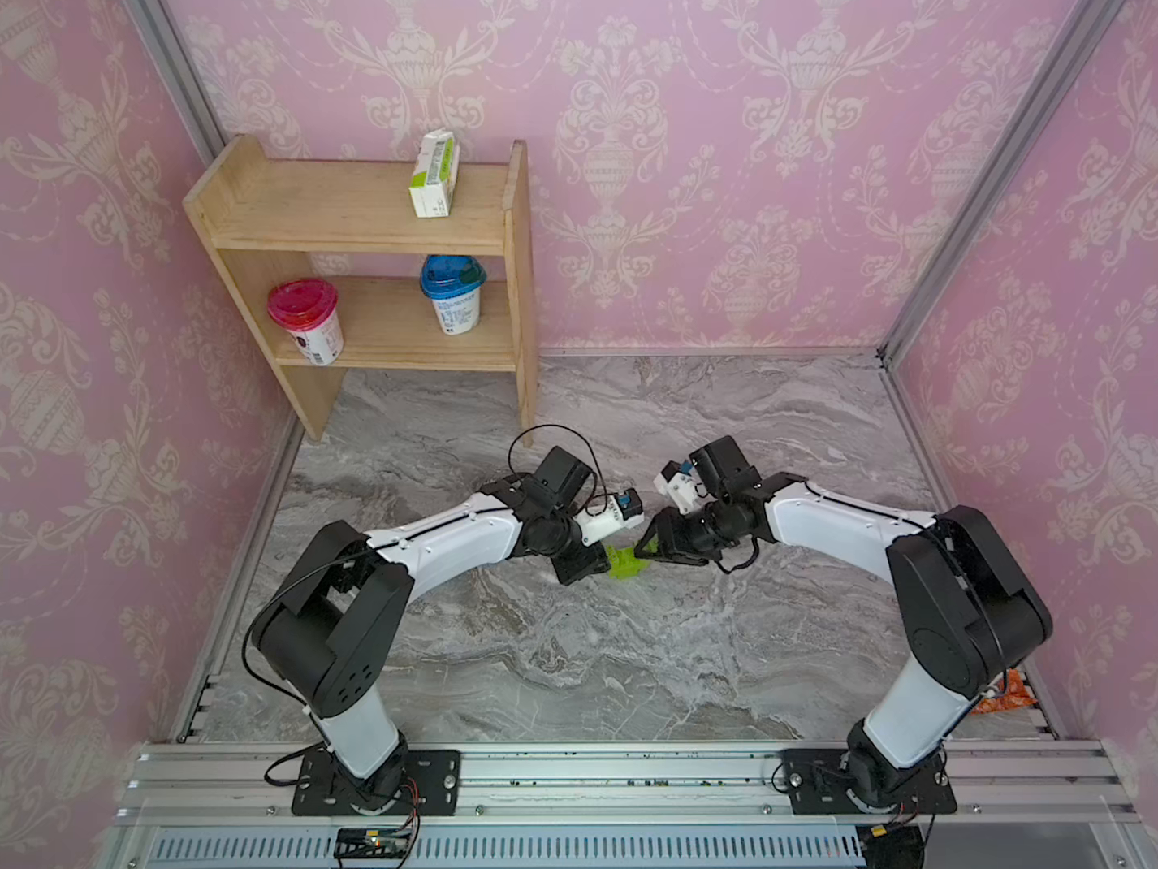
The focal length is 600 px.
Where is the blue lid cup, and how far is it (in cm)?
(455, 292), 88.1 cm
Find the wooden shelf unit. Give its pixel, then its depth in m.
(326, 290), 0.867 m
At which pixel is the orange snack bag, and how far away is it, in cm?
(1012, 699), 80.1 cm
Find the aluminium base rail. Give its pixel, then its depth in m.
(603, 811), 0.746 m
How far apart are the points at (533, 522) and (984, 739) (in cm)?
66.9
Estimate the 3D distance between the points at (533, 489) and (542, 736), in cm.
33.9
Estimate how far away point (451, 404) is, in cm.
115.1
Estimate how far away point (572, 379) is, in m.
1.185
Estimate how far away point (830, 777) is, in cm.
75.0
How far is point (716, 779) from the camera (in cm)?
76.7
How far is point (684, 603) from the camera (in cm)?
90.3
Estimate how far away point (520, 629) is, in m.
0.879
